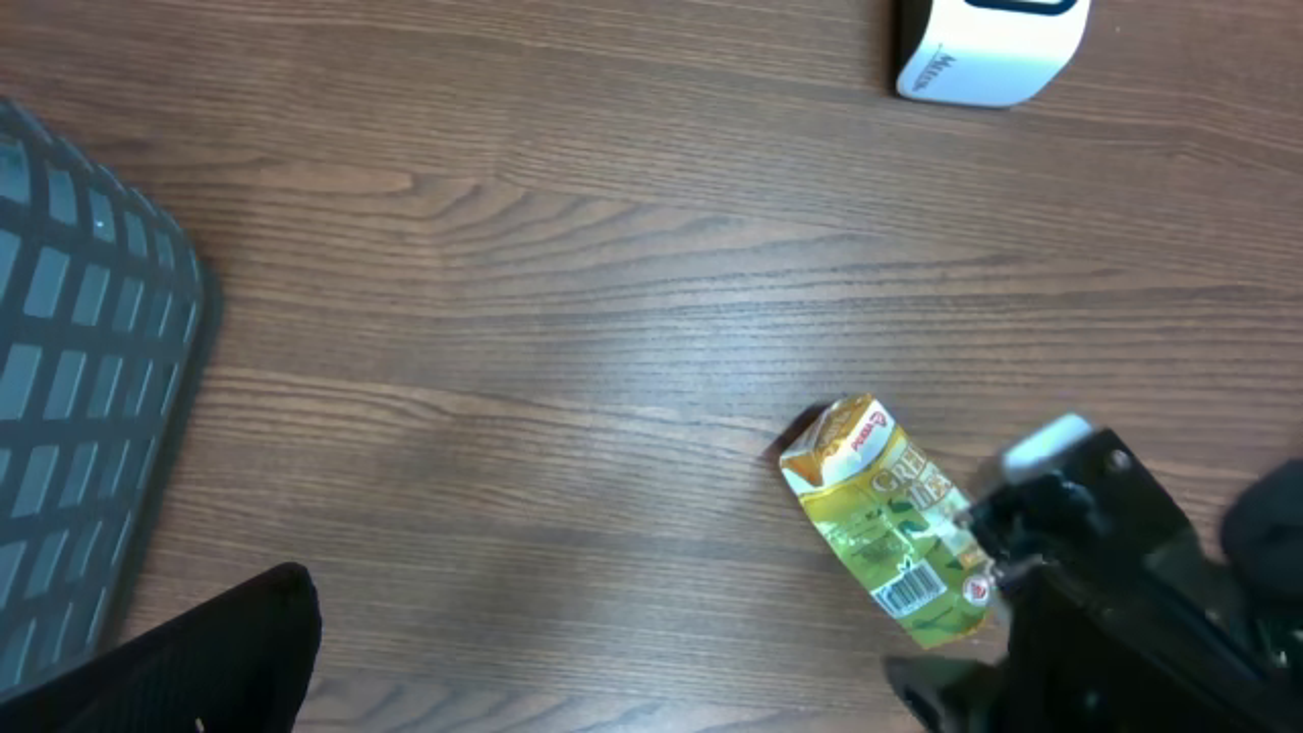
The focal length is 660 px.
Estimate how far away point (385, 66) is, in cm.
38.6
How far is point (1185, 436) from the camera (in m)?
0.414
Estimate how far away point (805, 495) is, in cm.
35.1
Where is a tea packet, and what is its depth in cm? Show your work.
Pixel: (886, 534)
Endpoints: (847, 566), (947, 477)
Size in pixels = √((947 - 847)² + (566 - 477)²) = 134 px
True size ≈ 6.9 cm
Depth = focal length × true size / size in pixels = 660 × 6.9 / 134 = 34.0 cm
